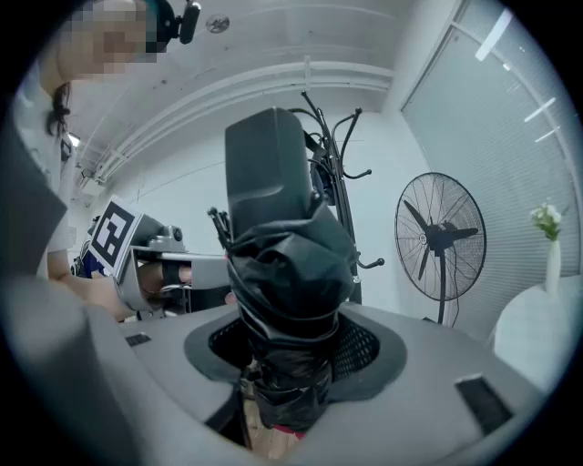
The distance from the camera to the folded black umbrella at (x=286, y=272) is 2.5 inches.
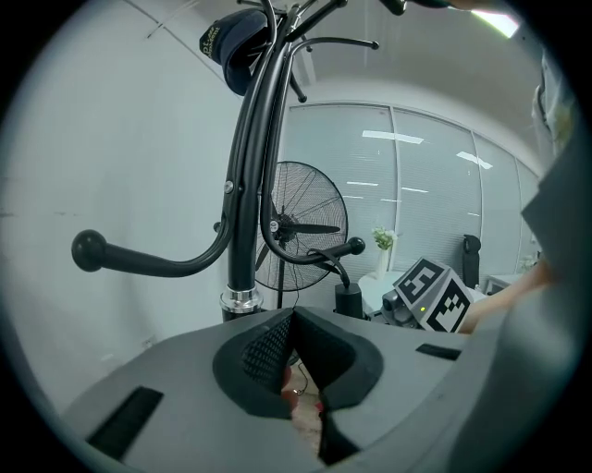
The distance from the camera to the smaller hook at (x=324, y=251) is 6.3 inches.
